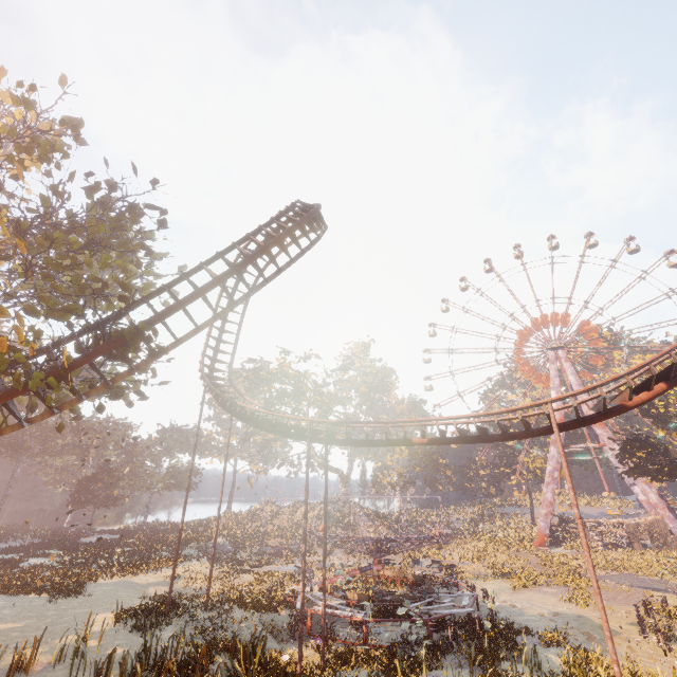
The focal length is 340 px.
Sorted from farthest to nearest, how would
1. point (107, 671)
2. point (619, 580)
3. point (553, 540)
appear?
point (553, 540)
point (619, 580)
point (107, 671)

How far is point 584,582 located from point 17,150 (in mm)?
41715

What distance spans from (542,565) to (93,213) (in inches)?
1795

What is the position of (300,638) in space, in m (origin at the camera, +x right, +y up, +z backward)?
(-1.42, -11.31, -12.77)

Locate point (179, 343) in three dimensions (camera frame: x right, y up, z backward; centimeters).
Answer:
(-623, -19, -1325)

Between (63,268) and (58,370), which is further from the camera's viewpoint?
(63,268)

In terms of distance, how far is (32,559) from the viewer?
30453 millimetres

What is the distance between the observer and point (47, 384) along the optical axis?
38.6ft

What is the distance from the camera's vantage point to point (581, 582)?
2623cm

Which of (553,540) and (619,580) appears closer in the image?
(619,580)

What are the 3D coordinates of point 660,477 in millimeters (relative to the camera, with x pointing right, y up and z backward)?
(31402, -13561, -33000)

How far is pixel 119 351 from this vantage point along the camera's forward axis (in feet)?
40.2

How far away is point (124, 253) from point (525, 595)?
32.7 m

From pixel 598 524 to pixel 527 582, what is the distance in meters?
27.4

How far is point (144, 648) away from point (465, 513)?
247 feet

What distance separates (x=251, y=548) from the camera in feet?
134

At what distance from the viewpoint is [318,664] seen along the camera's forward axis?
1409 centimetres

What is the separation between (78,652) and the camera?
42.1ft

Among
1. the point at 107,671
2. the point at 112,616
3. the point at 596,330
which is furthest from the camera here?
the point at 596,330

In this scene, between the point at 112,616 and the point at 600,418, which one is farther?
the point at 112,616

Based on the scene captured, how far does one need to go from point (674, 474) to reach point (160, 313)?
43.9 m

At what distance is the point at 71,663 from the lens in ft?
37.1

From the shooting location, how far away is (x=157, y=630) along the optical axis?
15.0 m
